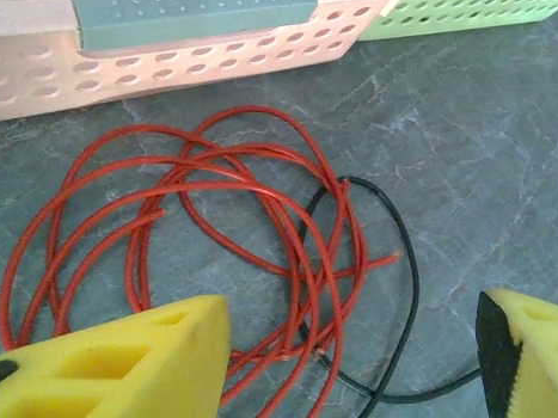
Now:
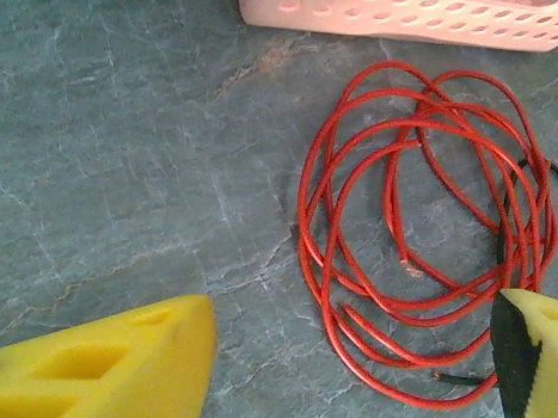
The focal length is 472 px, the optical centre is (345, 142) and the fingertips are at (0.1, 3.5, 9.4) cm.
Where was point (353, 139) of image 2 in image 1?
[82, 225]
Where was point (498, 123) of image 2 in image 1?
[283, 156]
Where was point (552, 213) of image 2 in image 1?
[360, 236]
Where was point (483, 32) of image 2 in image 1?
[236, 65]
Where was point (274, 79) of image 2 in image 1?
out of view
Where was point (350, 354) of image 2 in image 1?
out of view
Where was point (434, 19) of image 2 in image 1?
[159, 71]
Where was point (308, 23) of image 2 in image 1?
[7, 112]
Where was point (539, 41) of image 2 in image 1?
[316, 53]
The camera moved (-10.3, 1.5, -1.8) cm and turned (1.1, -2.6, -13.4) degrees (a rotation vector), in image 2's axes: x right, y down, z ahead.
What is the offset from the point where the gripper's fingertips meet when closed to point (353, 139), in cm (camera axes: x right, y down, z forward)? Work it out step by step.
Match in image 1: (82, 225)
Lens distortion: small
Without the rotation = (82, 225) rotated by (-1.1, 2.6, 13.4) degrees = (96, 173)
Shift in x = 96 − 353 = -257 px
Pixels from centre = 96 − 345 = -249 px
Depth = (focal length × move right − pixels from centre × move ahead) / shift = (472 × (-10.3) − (-249) × (-1.8)) / (-257) = (-4861.6 − 448.2) / (-257) = -5309.8 / (-257) = 20.7 cm
Right of the camera = (x − centre x) × depth / focal length = (353 − 345) × 20.7 / 472 = 0.4 cm
Down from the camera = (y − centre y) × depth / focal length = (139 − 142) × 20.7 / 472 = -0.1 cm
From the fingertips = (right, down, depth) − fingertips = (0.4, -0.1, 20.7) − (0.1, 3.5, 9.4) = (0.3, -3.6, 11.3) cm
Would closing now pinch that exact spot? no
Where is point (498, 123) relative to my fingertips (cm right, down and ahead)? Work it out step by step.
Match in image 1: (283, 156)
Lens distortion: small
Without the rotation = (283, 156) rotated by (-1.1, 2.6, 13.4) degrees = (302, 153)
Shift in x = 302 − 498 = -196 px
Pixels from centre = 302 − 345 = -43 px
Depth = (focal length × move right − pixels from centre × move ahead) / shift = (472 × (-10.3) − (-43) × (-1.8)) / (-196) = (-4861.6 − 77.4) / (-196) = -4939 / (-196) = 25.2 cm
Right of the camera = (x − centre x) × depth / focal length = (498 − 345) × 25.2 / 472 = 8.2 cm
Down from the camera = (y − centre y) × depth / focal length = (123 − 142) × 25.2 / 472 = -1.0 cm
From the fingertips = (right, down, depth) − fingertips = (8.2, -1.0, 25.2) − (0.1, 3.5, 9.4) = (8.1, -4.5, 15.8) cm
Would closing now pinch that exact spot? no
